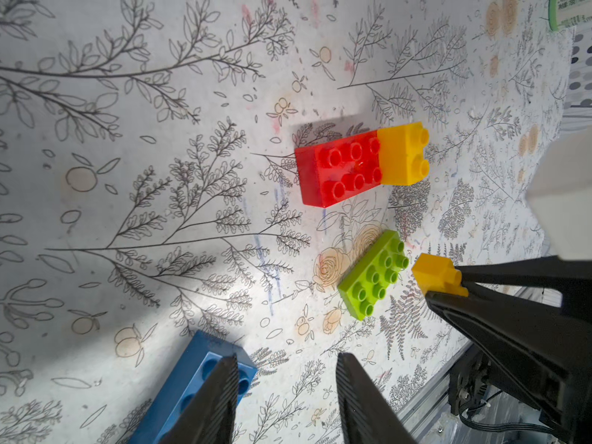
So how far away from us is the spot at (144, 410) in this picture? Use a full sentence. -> In this image, the depth of the spot at (144, 410) is roughly 115 mm.
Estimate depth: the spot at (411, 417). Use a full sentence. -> The picture puts the spot at (411, 417) at a depth of 283 mm.
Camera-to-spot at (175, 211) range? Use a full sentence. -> Measured from the camera, the spot at (175, 211) is 111 mm away.
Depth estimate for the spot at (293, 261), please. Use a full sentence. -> The distance between the lens and the spot at (293, 261) is 154 mm.
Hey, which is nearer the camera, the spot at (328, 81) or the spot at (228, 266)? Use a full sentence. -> Between the spot at (228, 266) and the spot at (328, 81), the nearer to the camera turns out to be the spot at (228, 266).
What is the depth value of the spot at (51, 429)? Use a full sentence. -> By my estimate, the spot at (51, 429) is 95 mm from the camera.
